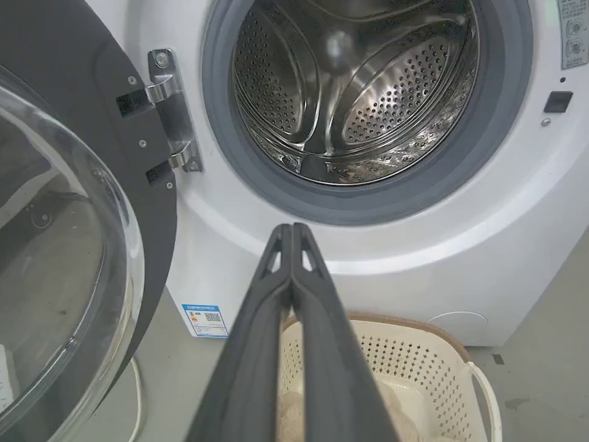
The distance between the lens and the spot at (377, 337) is 51 centimetres.
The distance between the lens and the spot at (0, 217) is 21 centimetres.
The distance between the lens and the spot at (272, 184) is 40 centimetres.
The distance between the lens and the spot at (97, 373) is 23 centimetres.
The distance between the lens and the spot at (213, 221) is 42 centimetres.
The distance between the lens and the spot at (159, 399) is 56 centimetres.
